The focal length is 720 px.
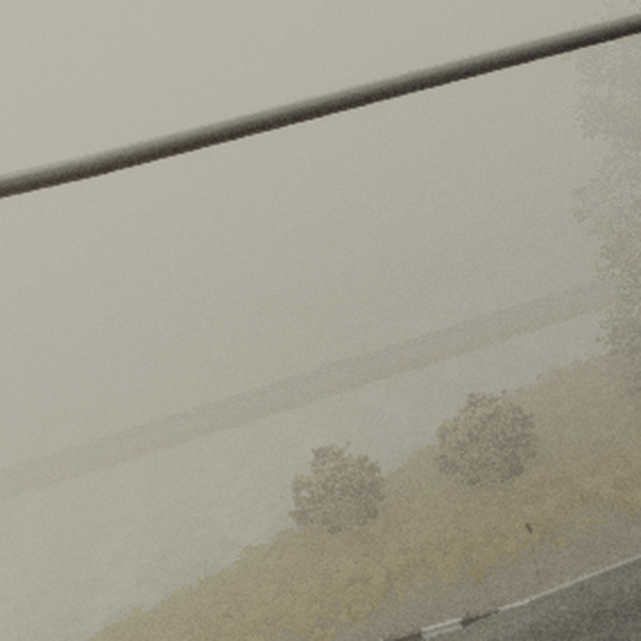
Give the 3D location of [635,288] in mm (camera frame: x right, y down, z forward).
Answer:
(12257, -917, 30407)

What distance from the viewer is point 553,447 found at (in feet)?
89.7

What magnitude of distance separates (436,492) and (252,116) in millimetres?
23919

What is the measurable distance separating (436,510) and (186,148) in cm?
2231

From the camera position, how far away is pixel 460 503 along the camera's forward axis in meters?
23.7

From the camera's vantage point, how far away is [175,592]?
2186 centimetres

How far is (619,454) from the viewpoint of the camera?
2500cm

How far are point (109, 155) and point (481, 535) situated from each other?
814 inches

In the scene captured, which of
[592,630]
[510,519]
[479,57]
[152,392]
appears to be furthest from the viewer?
[152,392]

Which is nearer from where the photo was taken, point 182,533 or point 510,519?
point 510,519

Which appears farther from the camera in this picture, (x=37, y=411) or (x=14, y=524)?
(x=37, y=411)

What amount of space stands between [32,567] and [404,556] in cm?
1750

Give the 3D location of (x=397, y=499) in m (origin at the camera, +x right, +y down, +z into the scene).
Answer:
(2.64, 6.43, 25.13)

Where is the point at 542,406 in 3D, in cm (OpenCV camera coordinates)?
(931, 393, 3162)

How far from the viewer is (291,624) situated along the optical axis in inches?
715

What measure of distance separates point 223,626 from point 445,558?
6772 mm

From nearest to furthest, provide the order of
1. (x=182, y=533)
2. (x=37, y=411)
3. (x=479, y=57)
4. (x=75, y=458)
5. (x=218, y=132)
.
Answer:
(x=218, y=132) → (x=479, y=57) → (x=182, y=533) → (x=75, y=458) → (x=37, y=411)

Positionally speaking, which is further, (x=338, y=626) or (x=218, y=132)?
(x=338, y=626)
